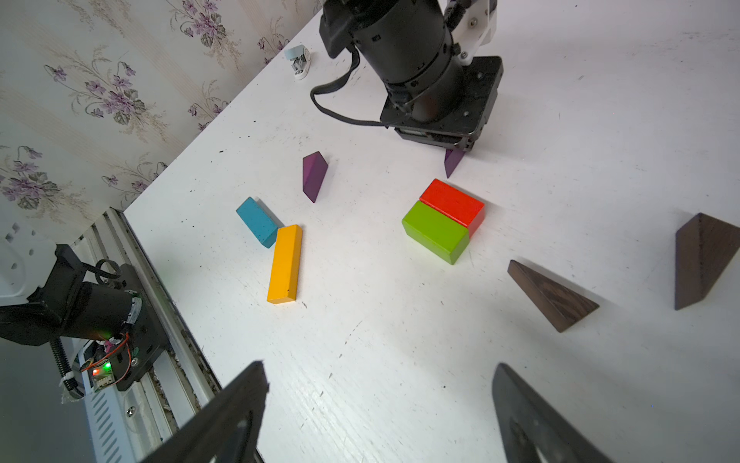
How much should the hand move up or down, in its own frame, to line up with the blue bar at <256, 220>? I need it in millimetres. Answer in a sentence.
The gripper's vertical error to the blue bar at <256, 220>, expressed in its own frame, is 64 millimetres down.
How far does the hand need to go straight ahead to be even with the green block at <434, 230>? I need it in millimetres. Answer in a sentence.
Projected onto the approach axis, the distance from the fingertips to the green block at <434, 230> comes to 167 millimetres.
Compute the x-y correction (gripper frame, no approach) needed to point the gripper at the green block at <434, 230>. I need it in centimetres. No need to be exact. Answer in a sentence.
To center the green block at <434, 230> on the tool axis, the gripper moves 6 centimetres right and 3 centimetres down.
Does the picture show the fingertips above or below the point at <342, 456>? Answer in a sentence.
The fingertips appear above the point at <342, 456> in the picture.
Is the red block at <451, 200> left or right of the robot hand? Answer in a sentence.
To bring the tool in line with the red block at <451, 200>, nudge it right.
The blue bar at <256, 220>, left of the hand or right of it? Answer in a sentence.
To line up with the blue bar at <256, 220>, the gripper must shift left.
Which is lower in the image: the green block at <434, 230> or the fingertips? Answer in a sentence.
In the image, the fingertips appear lower than the green block at <434, 230>.
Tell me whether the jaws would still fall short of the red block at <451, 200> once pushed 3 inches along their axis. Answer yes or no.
yes
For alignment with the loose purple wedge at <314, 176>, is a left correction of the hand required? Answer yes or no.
yes
